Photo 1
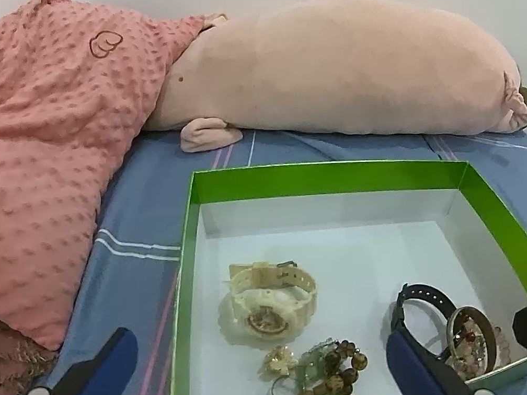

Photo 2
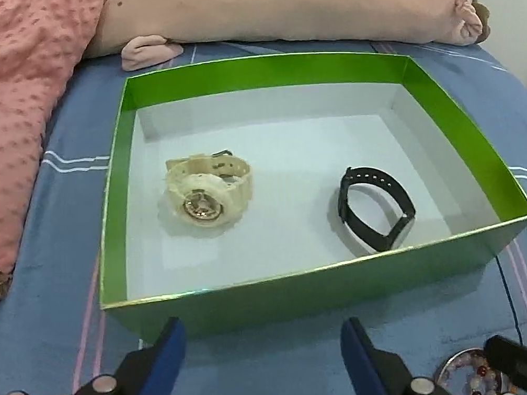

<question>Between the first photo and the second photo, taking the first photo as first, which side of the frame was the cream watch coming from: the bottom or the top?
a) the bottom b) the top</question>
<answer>a</answer>
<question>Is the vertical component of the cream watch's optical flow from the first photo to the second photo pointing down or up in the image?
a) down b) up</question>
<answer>b</answer>
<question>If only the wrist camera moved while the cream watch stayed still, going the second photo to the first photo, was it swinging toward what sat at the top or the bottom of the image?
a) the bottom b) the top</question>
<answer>b</answer>
